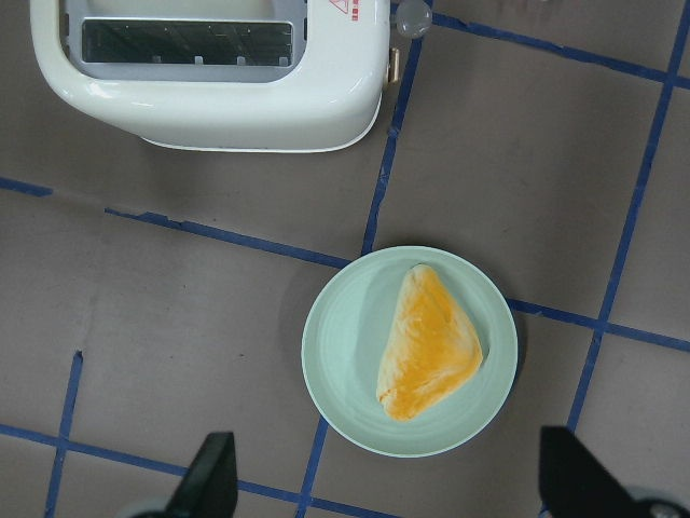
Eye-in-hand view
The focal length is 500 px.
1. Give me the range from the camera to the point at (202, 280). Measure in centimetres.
47.7 centimetres, roughly.
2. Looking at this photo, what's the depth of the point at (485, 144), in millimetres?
Its depth is about 468 millimetres.
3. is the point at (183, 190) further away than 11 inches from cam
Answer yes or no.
Yes
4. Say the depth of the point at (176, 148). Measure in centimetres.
Around 45.0 centimetres.
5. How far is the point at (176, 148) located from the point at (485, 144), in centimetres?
The distance is about 28.5 centimetres.
